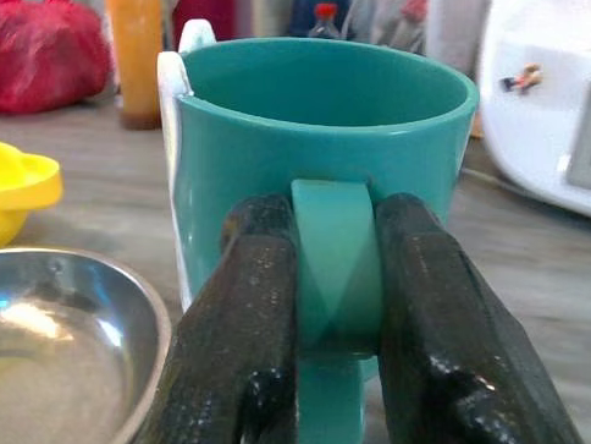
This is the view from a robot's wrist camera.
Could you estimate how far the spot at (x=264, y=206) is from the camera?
Estimated at 9.2 cm.
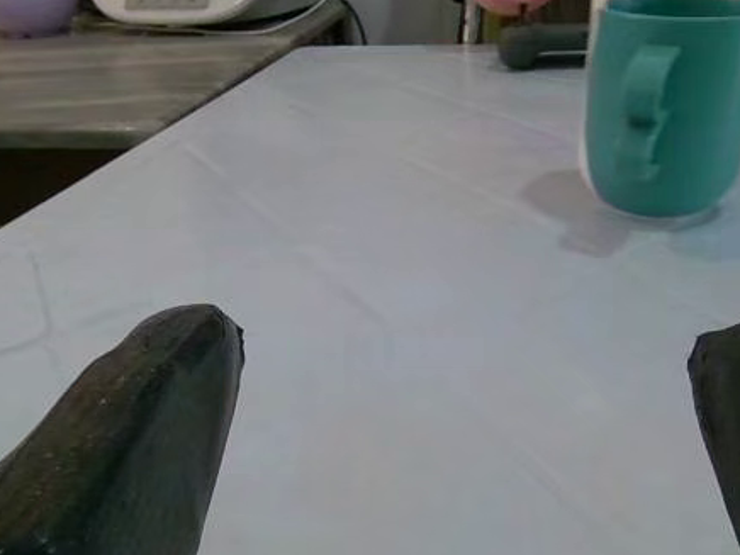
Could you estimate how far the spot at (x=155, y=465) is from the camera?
Estimated at 7.0 cm.
